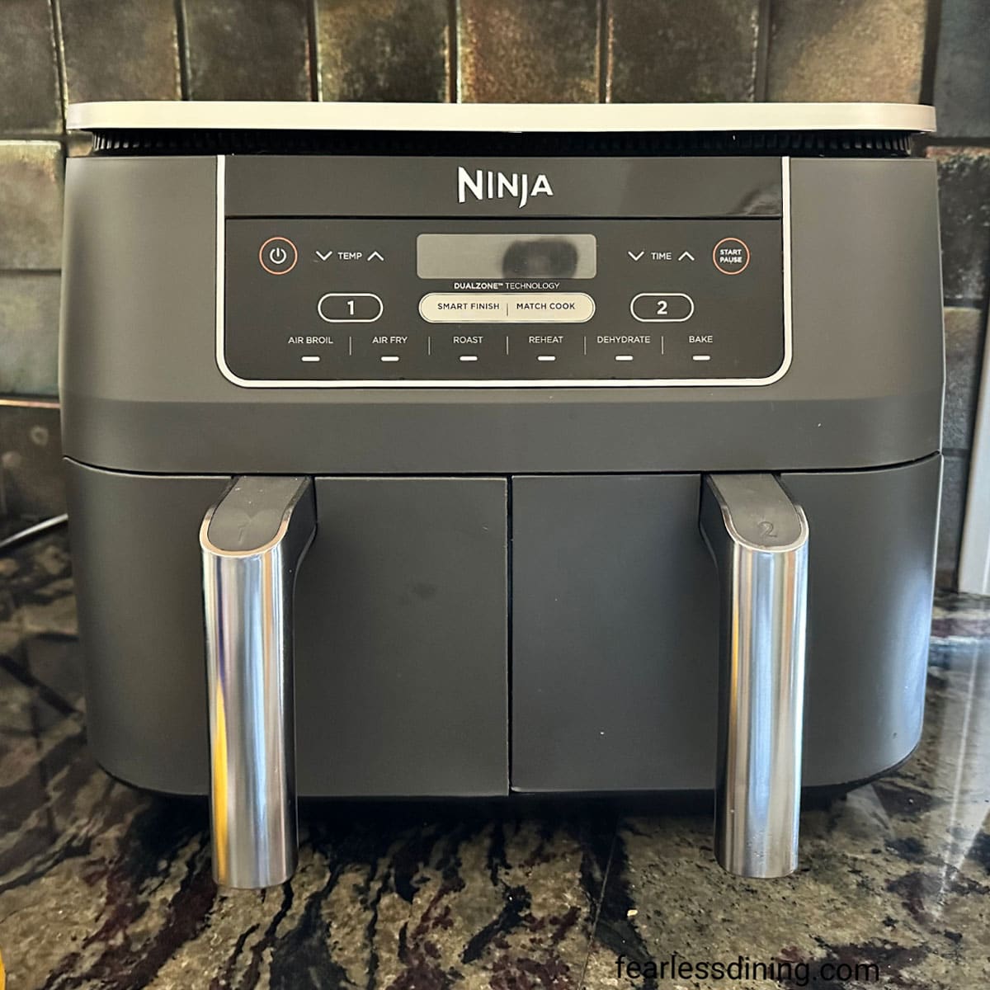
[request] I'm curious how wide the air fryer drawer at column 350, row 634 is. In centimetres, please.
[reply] 19 cm
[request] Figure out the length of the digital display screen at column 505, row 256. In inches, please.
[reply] About 3 in.
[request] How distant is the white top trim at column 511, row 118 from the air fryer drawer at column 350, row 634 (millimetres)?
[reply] 236 mm or so.
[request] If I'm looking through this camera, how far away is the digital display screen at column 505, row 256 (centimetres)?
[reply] Roughly 70 cm.
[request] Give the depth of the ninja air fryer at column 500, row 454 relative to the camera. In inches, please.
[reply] It's roughly 28 in from the lens.
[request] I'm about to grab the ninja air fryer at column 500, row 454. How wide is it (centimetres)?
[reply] Around 38 cm, I'd say.
